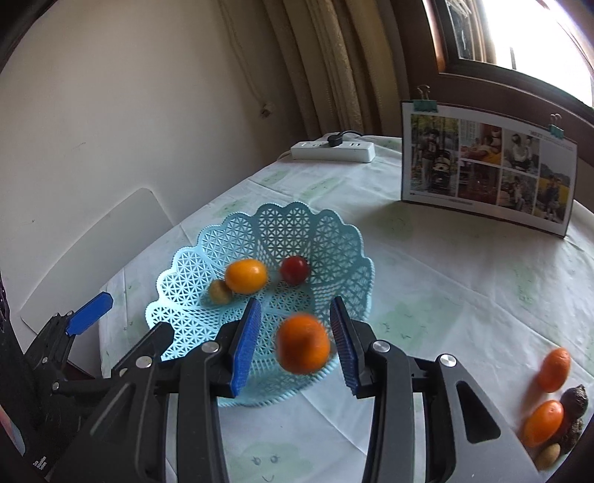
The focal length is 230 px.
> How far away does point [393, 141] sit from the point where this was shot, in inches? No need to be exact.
roughly 17 inches
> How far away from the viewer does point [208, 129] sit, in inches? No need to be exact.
roughly 25 inches
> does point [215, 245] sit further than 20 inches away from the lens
no
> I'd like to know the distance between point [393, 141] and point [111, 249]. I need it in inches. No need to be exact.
roughly 34 inches
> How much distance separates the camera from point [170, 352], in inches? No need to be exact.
roughly 7 inches
